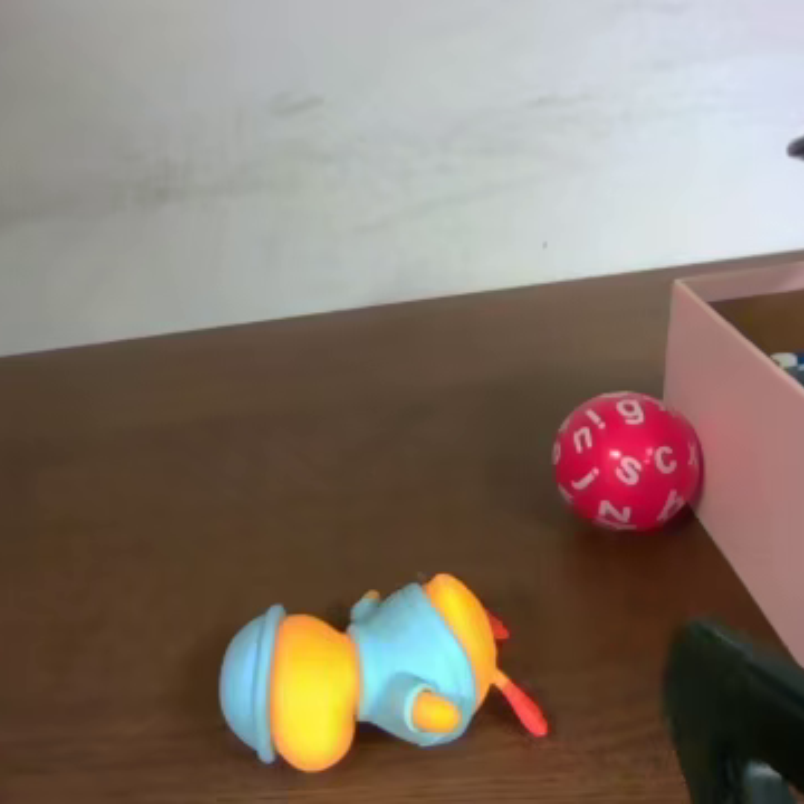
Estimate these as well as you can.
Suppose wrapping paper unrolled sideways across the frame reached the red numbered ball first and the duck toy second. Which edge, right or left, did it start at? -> right
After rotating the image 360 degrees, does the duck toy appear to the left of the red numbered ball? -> yes
